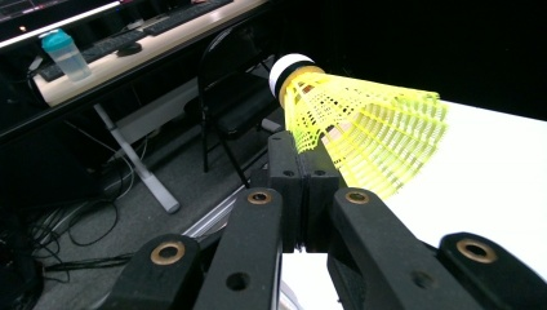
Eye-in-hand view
What's the extra depth of the surface at column 274, row 113 beyond the surface at column 133, row 124?
A. 46 centimeters B. 87 centimeters
A
Guess how far the surface at column 17, row 230 is from the lens.
A. 92 centimeters B. 146 centimeters C. 229 centimeters
B
Determine the distance from the surface at column 332, row 71 to the surface at column 190, row 88.
A. 23 centimeters B. 43 centimeters C. 12 centimeters D. 82 centimeters
D
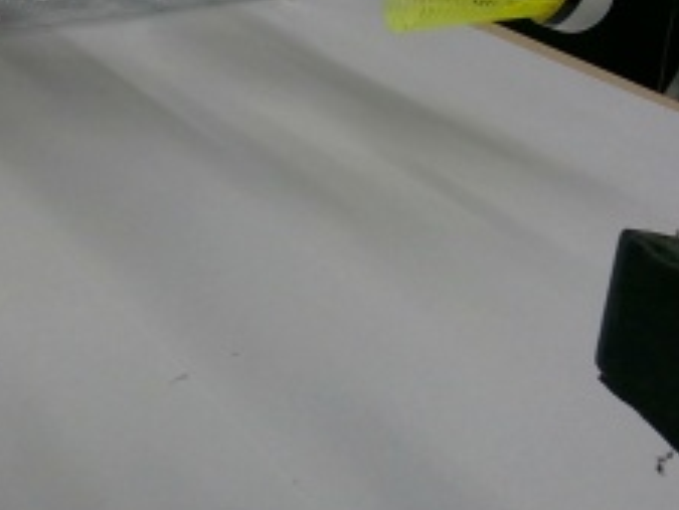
What's the extra depth of the surface at column 466, row 176 beyond the surface at column 514, row 414?
A. 11 centimeters B. 6 centimeters
A
Guess how far the surface at column 194, row 158 is from the lens.
A. 8 centimeters B. 18 centimeters C. 27 centimeters D. 12 centimeters
C
Determine the distance from the surface at column 538, row 242 to the surface at column 107, row 76.
A. 7 centimeters B. 12 centimeters C. 21 centimeters
C
